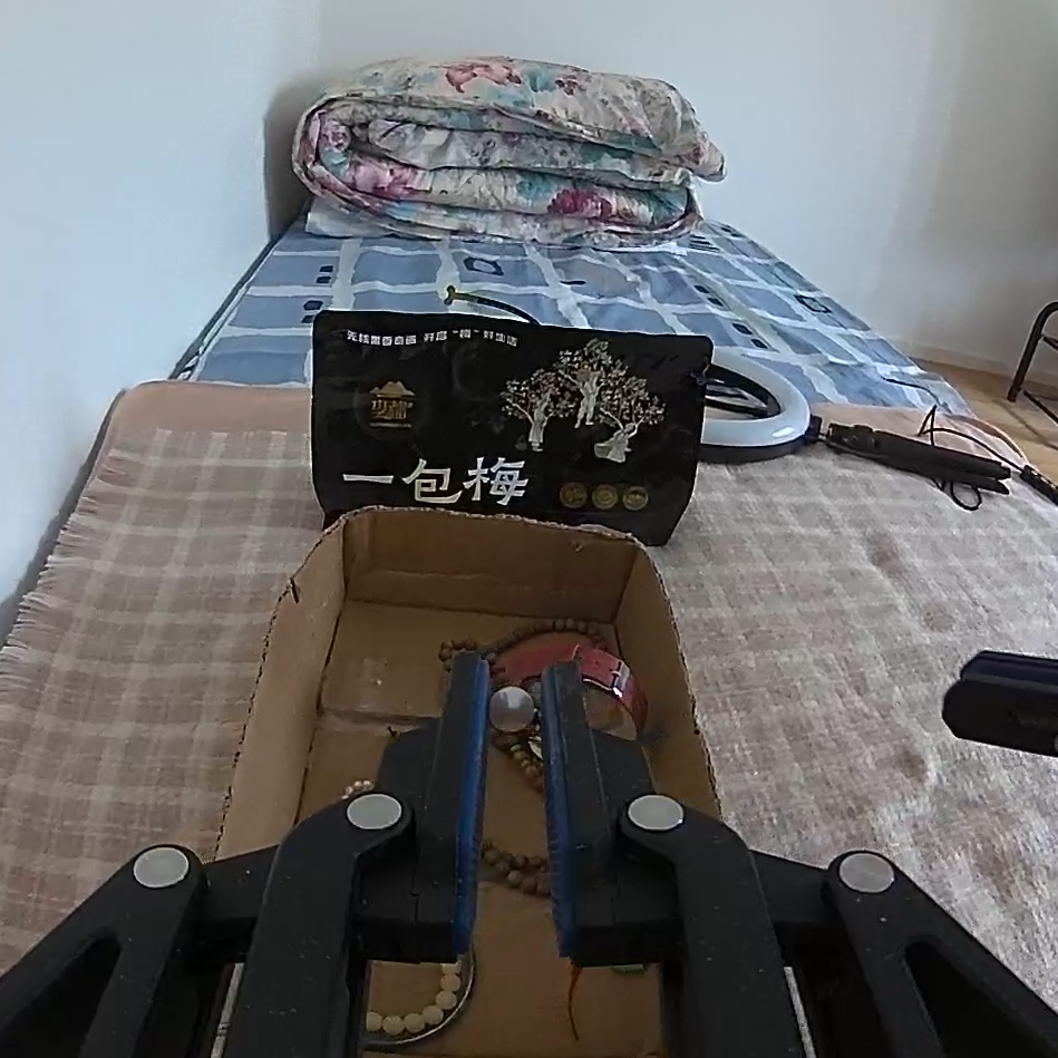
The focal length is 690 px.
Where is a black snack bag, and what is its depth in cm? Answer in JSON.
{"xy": [460, 411], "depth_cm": 39.9}
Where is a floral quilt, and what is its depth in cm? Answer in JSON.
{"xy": [479, 145], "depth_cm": 103.5}
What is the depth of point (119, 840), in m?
0.240
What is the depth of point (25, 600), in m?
0.329
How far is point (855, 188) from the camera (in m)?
1.578
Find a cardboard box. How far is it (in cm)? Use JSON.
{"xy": [386, 588], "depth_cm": 37.5}
